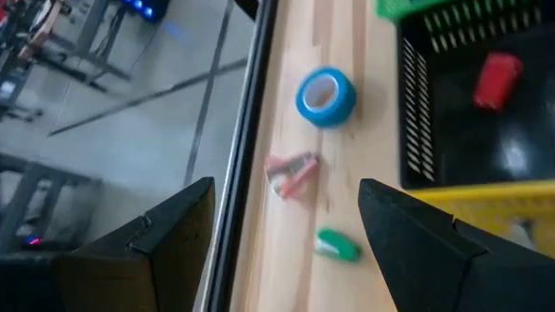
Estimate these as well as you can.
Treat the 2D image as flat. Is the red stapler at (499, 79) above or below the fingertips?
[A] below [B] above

[B]

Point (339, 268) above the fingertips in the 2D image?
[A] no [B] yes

[A]

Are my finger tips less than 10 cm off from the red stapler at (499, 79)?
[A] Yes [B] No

[B]

